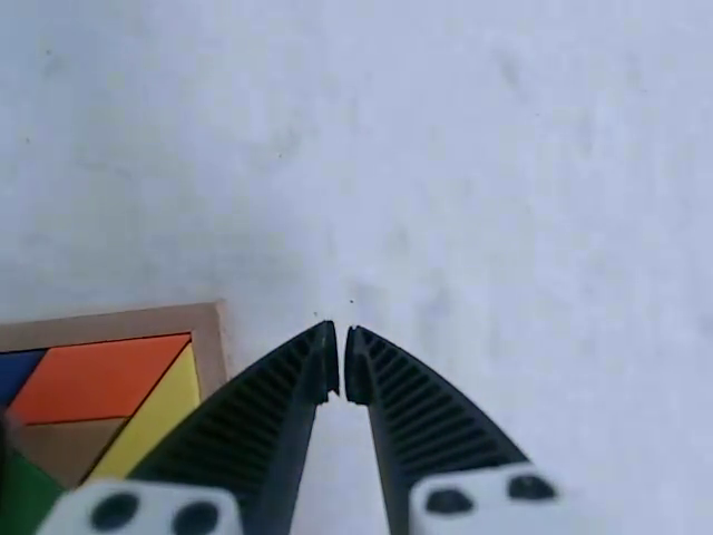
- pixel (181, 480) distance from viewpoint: 0.079 m
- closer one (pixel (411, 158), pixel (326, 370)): Pixel (326, 370)
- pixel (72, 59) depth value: 0.160 m
